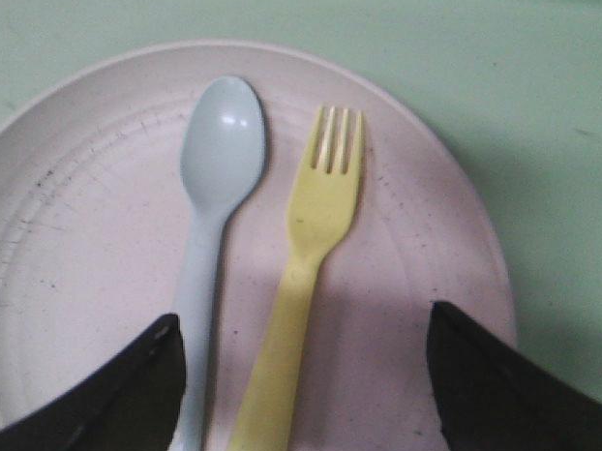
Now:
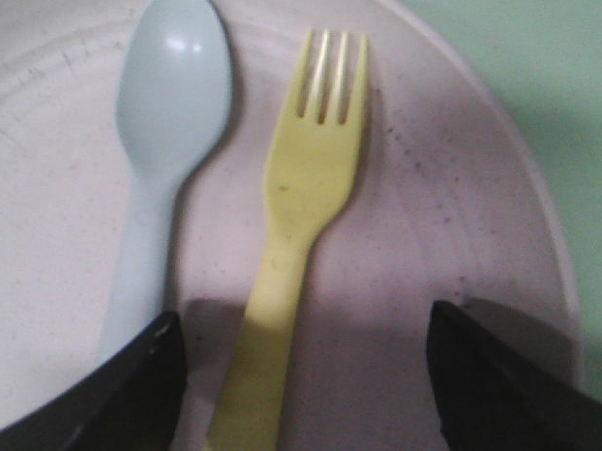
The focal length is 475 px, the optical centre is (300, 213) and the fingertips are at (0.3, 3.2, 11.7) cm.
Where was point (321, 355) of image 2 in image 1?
[327, 347]
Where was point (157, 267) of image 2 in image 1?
[209, 278]
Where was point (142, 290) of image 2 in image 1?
[197, 295]
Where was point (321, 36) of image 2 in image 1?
[329, 110]
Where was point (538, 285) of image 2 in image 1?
[487, 294]
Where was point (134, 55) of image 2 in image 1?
[194, 125]
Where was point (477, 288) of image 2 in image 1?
[446, 297]
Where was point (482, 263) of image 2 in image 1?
[449, 278]
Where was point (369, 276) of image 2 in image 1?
[364, 287]
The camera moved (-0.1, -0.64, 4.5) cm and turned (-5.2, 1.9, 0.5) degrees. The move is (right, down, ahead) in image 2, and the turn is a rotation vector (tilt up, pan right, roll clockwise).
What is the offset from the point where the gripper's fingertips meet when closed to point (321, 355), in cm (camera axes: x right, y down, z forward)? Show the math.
Same point in image 1: (327, 347)
Lens distortion: small
With the camera's turn undone = (327, 347) rotated by (5.2, -1.9, -0.5) degrees = (312, 301)
Shift in y = 301 - 355 = -54 px
Pixels from centre = 301 - 213 = 88 px
Depth = (focal length · move down - pixels from centre · move ahead) / shift = (475 · (-0.64) - 88 · 4.5) / (-54) = (-304 - 396) / (-54) = -700 / (-54) = 13.0 cm
Right of the camera = (x - centre x) · depth / focal length = (321 - 300) · 13.0 / 475 = 0.6 cm
Down from the camera = (y - centre y) · depth / focal length = (355 - 213) · 13.0 / 475 = 3.9 cm
Offset = (right, down, depth) - fingertips = (0.6, 3.9, 13.0) - (0.3, 3.2, 11.7) = (0.3, 0.7, 1.3) cm
Between the fingers? maybe
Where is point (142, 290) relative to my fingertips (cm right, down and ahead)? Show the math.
Same point in image 1: (197, 295)
Lens distortion: small
With the camera's turn undone = (197, 295) rotated by (5.2, -1.9, -0.5) degrees = (182, 253)
Shift in x = 182 - 142 = 40 px
Pixels from centre = 182 - 300 = -118 px
Depth = (focal length · move right - pixels from centre · move ahead) / shift = (475 · (-0.1) - (-118) · 4.5) / 40 = (-47.5 - (-531)) / 40 = 483.5 / 40 = 12.1 cm
Right of the camera = (x - centre x) · depth / focal length = (142 - 300) · 12.1 / 475 = -4.0 cm
Down from the camera = (y - centre y) · depth / focal length = (290 - 213) · 12.1 / 475 = 2.0 cm
Offset = (right, down, depth) - fingertips = (-4.0, 2.0, 12.1) - (0.3, 3.2, 11.7) = (-4.3, -1.2, 0.4) cm
Between the fingers? maybe
